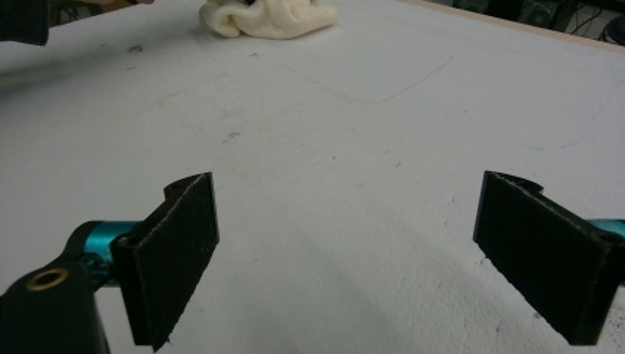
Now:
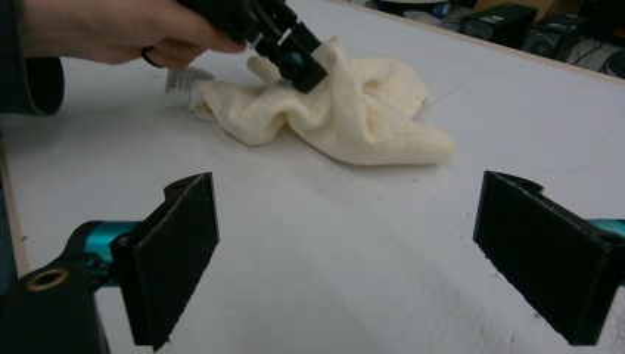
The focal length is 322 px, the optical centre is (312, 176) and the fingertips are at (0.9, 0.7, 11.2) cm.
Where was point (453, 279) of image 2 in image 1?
[435, 269]
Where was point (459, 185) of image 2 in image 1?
[443, 167]
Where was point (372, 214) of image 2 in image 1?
[352, 203]
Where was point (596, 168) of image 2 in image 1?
[589, 143]
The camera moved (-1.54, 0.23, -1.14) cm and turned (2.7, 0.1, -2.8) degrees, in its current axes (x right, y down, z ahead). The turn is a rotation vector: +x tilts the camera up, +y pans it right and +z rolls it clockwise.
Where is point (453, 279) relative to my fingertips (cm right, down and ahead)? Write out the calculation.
Match in image 1: (435, 269)
Lens distortion: small
Corrected for the turn = (435, 269) rotated by (-2.7, -0.1, 2.8) degrees = (431, 292)
Parallax in x = 431 − 453 = -22 px
Pixels from centre = 431 − 312 = 119 px
Depth = (focal length × move right − pixels from centre × move ahead) ÷ parallax = (322 × (-1.54) − 119 × (-1.14)) ÷ (-22) = (-495.88 − (-135.66)) ÷ (-22) = -360.22 ÷ (-22) = 16.4 cm
Right of the camera = (x − centre x) × depth ÷ focal length = (453 − 312) × 16.4 ÷ 322 = 7.2 cm
Down from the camera = (y − centre y) × depth ÷ focal length = (279 − 176) × 16.4 ÷ 322 = 5.2 cm
Offset = (right, down, depth) − fingertips = (7.2, 5.2, 16.4) − (0.9, 0.7, 11.2) = (6.3, 4.5, 5.2) cm
If I closed now, would that point be between the fingertips? no
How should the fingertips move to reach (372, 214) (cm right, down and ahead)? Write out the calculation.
Match in image 1: (352, 203)
Lens distortion: small
Corrected for the turn = (352, 203) rotated by (-2.7, -0.1, 2.8) degrees = (350, 220)
Parallax in x = 350 − 372 = -22 px
Pixels from centre = 350 − 312 = 38 px
Depth = (focal length × move right − pixels from centre × move ahead) ÷ parallax = (322 × (-1.54) − 38 × (-1.14)) ÷ (-22) = (-495.88 − (-43.32)) ÷ (-22) = -452.56 ÷ (-22) = 20.6 cm
Right of the camera = (x − centre x) × depth ÷ focal length = (372 − 312) × 20.6 ÷ 322 = 3.8 cm
Down from the camera = (y − centre y) × depth ÷ focal length = (214 − 176) × 20.6 ÷ 322 = 2.4 cm
Offset = (right, down, depth) − fingertips = (3.8, 2.4, 20.6) − (0.9, 0.7, 11.2) = (2.9, 1.7, 9.4) cm
If I closed now, would that point be between the fingertips? no
